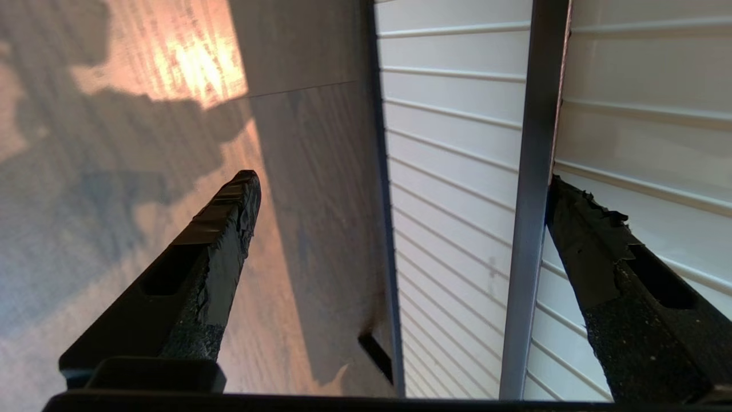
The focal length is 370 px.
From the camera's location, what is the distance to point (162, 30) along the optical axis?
280mm

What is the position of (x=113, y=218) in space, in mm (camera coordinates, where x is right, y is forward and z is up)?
(-213, 306, -10)

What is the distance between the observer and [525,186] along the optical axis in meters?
0.147

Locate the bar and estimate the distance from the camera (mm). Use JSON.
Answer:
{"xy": [534, 171], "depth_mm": 140}

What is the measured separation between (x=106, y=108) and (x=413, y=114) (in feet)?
0.769

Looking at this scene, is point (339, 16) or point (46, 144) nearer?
point (46, 144)

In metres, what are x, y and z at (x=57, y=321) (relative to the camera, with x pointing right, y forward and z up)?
(-0.265, 0.311, -0.097)

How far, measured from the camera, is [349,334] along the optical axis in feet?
1.590

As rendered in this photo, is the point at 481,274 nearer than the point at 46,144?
Yes

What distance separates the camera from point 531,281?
15.6cm

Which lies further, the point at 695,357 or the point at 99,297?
the point at 99,297

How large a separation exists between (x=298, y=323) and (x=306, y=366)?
0.235 ft

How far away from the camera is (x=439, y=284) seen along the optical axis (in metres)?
0.249

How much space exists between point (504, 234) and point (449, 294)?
0.074 metres

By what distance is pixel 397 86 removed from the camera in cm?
24.0

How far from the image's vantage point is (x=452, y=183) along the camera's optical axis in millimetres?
209

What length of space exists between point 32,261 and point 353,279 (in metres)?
0.304

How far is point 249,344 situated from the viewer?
414mm
